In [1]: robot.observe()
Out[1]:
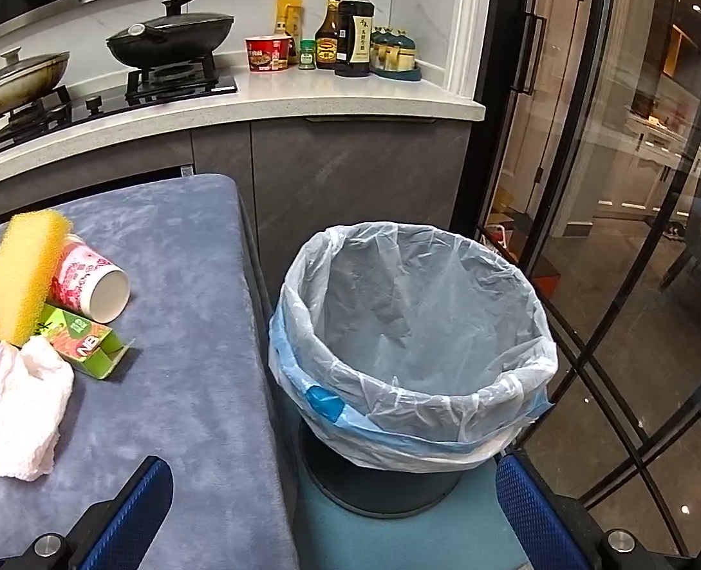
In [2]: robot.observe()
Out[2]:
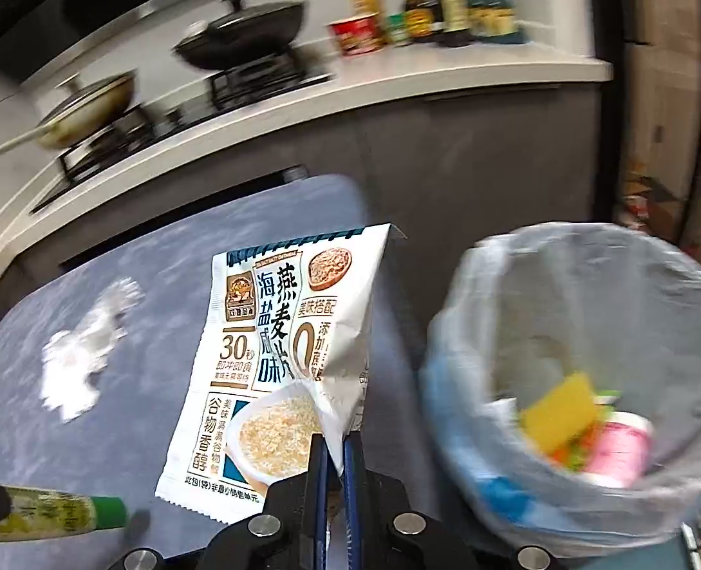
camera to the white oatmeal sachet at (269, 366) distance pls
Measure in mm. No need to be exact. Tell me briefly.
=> That's 143 mm.
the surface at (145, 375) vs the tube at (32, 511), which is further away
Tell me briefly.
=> My answer is the surface at (145, 375).
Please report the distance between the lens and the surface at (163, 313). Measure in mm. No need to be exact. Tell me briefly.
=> Somewhere near 359 mm.
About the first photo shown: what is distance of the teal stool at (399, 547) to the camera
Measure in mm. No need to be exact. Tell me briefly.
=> About 413 mm.
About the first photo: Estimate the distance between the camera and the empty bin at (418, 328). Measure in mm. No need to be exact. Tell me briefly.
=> It's roughly 511 mm from the lens.
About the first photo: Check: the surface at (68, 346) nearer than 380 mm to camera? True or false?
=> true
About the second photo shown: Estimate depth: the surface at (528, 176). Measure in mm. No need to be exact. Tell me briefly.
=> Close to 759 mm.
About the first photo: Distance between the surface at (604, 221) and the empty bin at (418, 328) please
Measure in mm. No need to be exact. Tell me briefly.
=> Somewhere around 447 mm.
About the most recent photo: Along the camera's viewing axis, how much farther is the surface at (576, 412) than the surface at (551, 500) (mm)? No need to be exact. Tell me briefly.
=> 174 mm, approximately.
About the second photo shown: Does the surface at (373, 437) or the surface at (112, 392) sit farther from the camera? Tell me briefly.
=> It would be the surface at (112, 392).
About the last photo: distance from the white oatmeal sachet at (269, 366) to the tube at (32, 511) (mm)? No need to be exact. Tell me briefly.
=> Roughly 149 mm.
